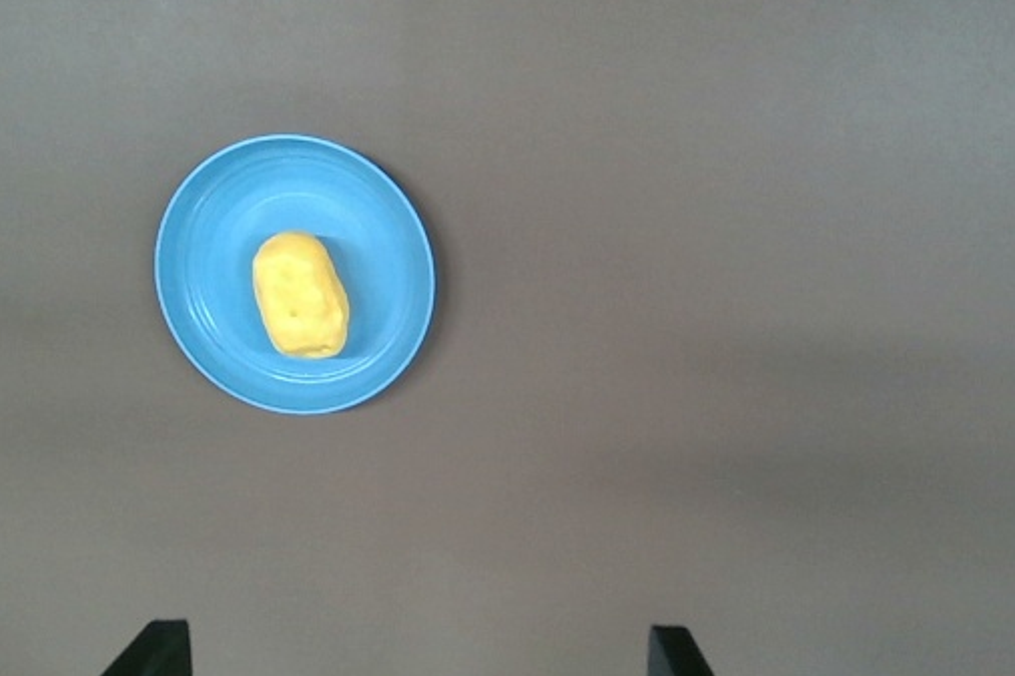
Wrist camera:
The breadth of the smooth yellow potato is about 2.3in.
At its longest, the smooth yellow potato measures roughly 3.5in.
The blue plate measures 7.8in across.
